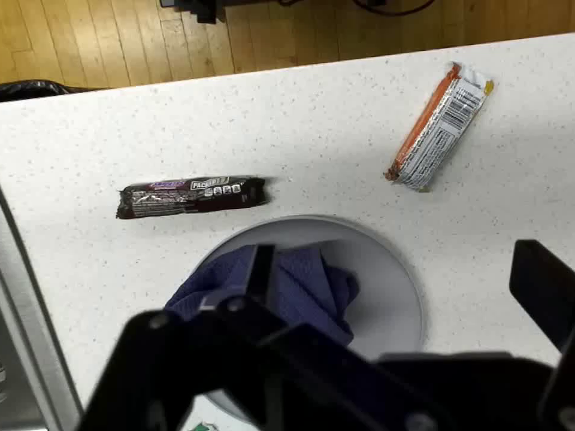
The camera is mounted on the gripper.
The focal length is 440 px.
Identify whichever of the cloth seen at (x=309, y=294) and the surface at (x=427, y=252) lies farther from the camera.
The surface at (x=427, y=252).

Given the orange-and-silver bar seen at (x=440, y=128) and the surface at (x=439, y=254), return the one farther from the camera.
The surface at (x=439, y=254).

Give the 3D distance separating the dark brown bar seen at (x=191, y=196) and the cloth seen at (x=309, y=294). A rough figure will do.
~14 centimetres.

